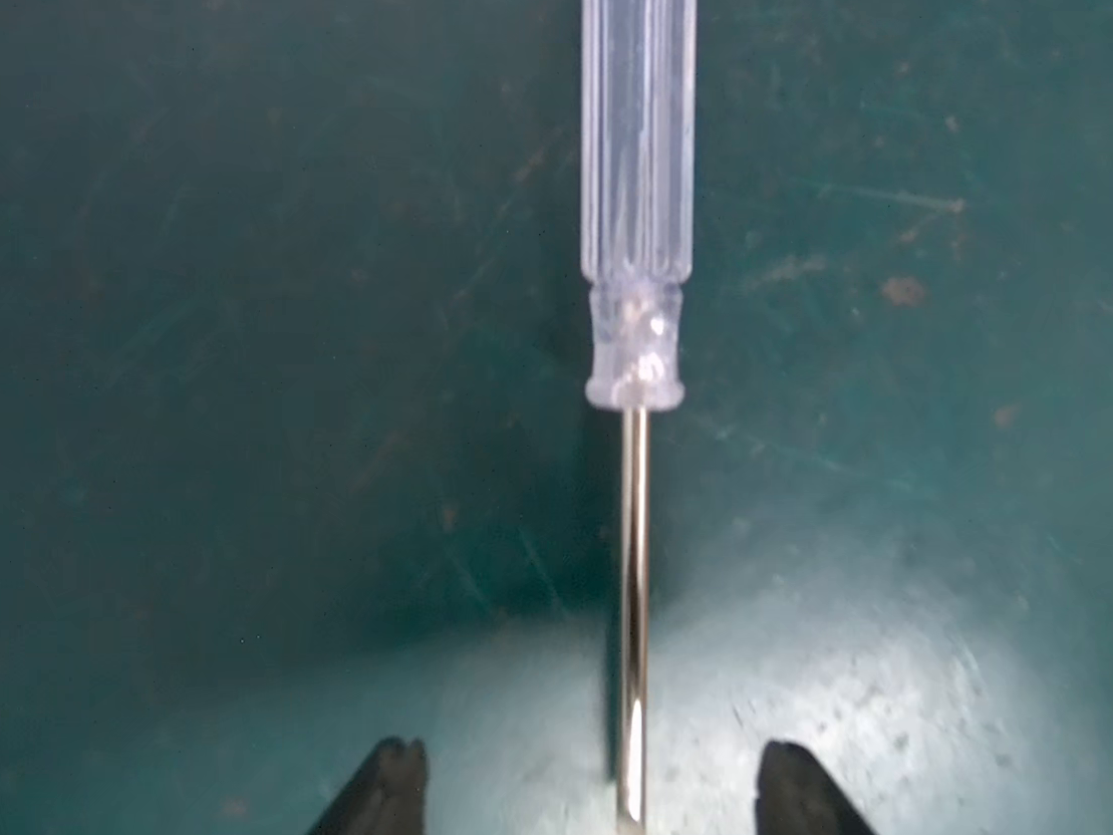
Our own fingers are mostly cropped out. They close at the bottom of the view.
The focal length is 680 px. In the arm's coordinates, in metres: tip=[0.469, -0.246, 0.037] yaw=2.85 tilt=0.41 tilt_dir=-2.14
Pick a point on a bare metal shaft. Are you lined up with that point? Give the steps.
Bare metal shaft: at (633, 685)
Going straight down, the gripper lands at: (577, 694)
Error right in the picture ≈ 0.009 m
Error up in the picture ≈ 0.004 m
Picture right, in the arm's axes = (cos(yaw), sin(yaw)) = (cos(2.85), sin(2.85)) = (-0.958, 0.287)
Picture up, in the arm's axes = (-sin(yaw), cos(yaw)) = (-0.287, -0.958)
Move = error right · picture right + error up · picture up = 0.009 · (-0.958, 0.287) + 0.004 · (-0.287, -0.958) = (-0.010, -0.001) m
New position = tip + move = (0.469, -0.246) + (-0.010, -0.001) = (0.459, -0.247) m
Distance to move = √((-0.010)² + (-0.001)²) = 0.010 m
Lined up (within 0.02 m)? 0.010 < 0.02, so yes
